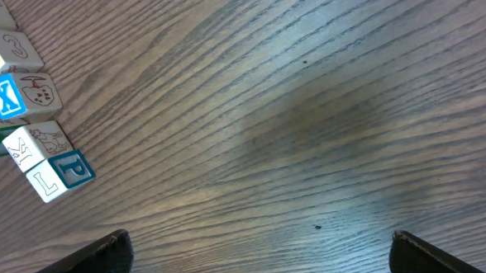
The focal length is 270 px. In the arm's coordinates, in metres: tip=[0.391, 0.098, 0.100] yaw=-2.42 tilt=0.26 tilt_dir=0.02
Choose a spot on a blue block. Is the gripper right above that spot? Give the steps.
Blue block: at (11, 105)
Going straight down, the gripper lands at: (289, 157)
Error right in the picture ≈ -0.208 m
Error up in the picture ≈ 0.036 m
Picture right, in the arm's axes = (cos(yaw), sin(yaw)) = (cos(-2.42), sin(-2.42)) = (-0.751, -0.661)
Picture up, in the arm's axes = (-sin(yaw), cos(yaw)) = (0.661, -0.751)
Move = error right × picture right + error up × picture up = -0.208 × (-0.751, -0.661) + 0.036 × (0.661, -0.751) = (0.180, 0.110) m
New position = tip + move = (0.391, 0.098) + (0.180, 0.110) = (0.571, 0.208) m
Distance to move = √(0.180² + 0.110²) = 0.211 m
Lined up (within 0.02 m)? 0.211 ≥ 0.02, so no
